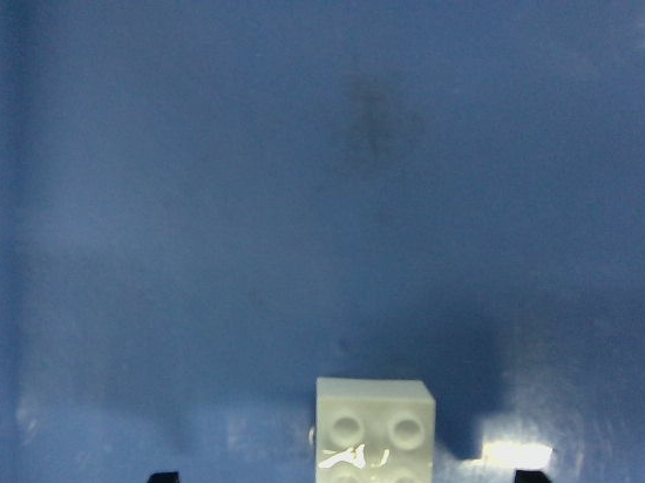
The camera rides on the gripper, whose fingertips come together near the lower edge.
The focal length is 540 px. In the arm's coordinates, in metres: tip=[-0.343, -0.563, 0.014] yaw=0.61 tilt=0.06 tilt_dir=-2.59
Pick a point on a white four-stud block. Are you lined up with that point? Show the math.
White four-stud block: pixel (375, 422)
Going straight down, the gripper lands at: (348, 477)
Gap right in the picture ≈ 0.007 m
Gap up in the picture ≈ 0.019 m
Picture right, in the arm's axes = (cos(yaw), sin(yaw)) = (cos(0.61), sin(0.61)) = (0.820, 0.573)
Picture up, in the arm's axes = (-sin(yaw), cos(yaw)) = (-0.573, 0.820)
Move = gap right × picture right + gap up × picture up = 0.007 × (0.820, 0.573) + 0.019 × (-0.573, 0.820) = (-0.005, 0.020) m
Target = tip + move = (-0.343, -0.563) + (-0.005, 0.020) = (-0.348, -0.543) m
Length of the move = √((-0.005)² + 0.020²) = 0.021 m
Lined up (within 0.02 m)? 0.021 ≥ 0.02, so no
